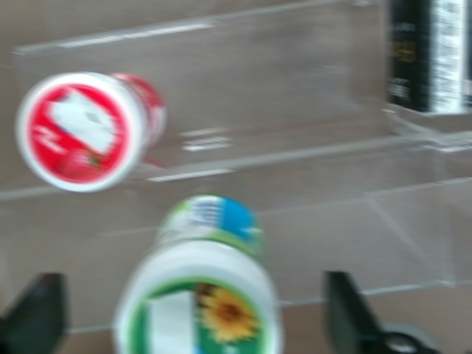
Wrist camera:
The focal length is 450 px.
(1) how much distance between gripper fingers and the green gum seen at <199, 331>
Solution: 1.9 centimeters
